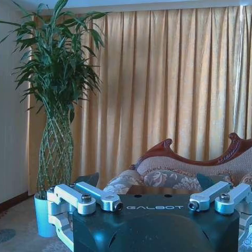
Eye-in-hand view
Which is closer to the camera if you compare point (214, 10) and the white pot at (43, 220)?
white pot at (43, 220)
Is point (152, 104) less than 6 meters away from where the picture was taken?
Yes.
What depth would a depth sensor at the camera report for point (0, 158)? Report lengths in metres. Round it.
2.3
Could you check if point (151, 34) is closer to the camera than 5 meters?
Yes.
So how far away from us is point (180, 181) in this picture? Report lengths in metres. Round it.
1.5
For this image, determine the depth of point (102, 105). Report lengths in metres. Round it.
2.5
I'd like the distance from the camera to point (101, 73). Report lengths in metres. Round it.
2.5
